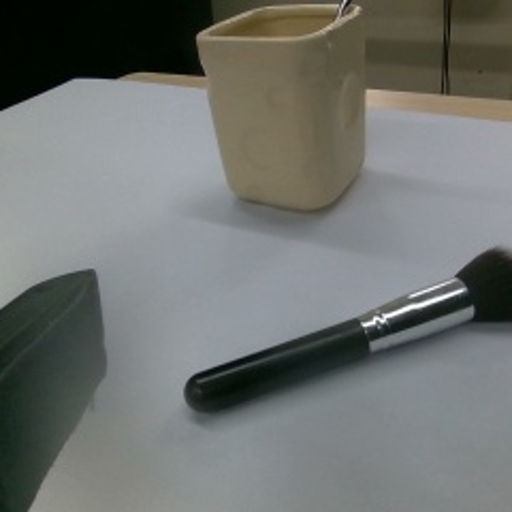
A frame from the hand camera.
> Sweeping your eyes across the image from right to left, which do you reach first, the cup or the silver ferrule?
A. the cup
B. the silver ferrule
B
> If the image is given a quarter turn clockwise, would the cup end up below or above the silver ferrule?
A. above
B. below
A
